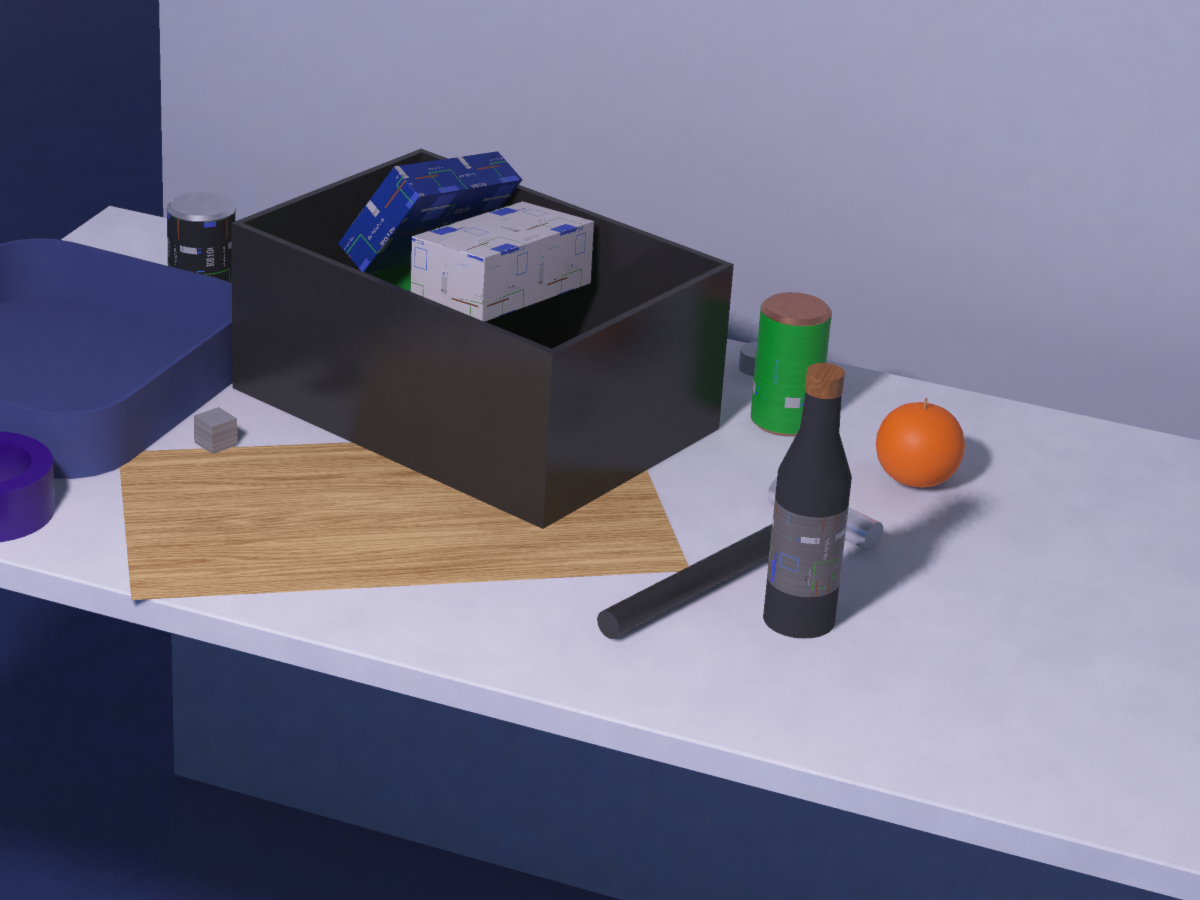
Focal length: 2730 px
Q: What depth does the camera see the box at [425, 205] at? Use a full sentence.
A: In this image, the depth of the box at [425, 205] is roughly 2.48 m.
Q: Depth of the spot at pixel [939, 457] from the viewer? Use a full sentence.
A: The camera is separated from the spot at pixel [939, 457] by 2.44 m.
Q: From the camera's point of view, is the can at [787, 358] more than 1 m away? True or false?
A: True
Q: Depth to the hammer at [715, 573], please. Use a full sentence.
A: The distance from the camera to the hammer at [715, 573] is 2.29 m.
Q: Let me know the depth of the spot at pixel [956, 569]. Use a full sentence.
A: The distance from the camera to the spot at pixel [956, 569] is 2.35 m.
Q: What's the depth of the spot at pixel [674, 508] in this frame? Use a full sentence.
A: The depth of the spot at pixel [674, 508] is 2.42 m.
